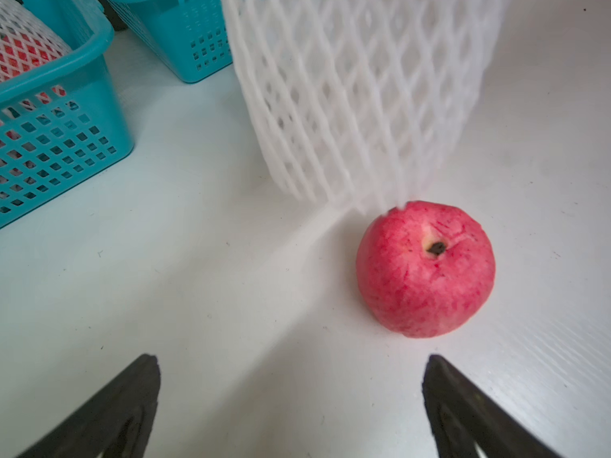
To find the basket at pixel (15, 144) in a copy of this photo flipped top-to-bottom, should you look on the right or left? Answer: Left.
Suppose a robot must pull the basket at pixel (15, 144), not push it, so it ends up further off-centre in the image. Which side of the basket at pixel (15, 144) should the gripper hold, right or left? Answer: Left.
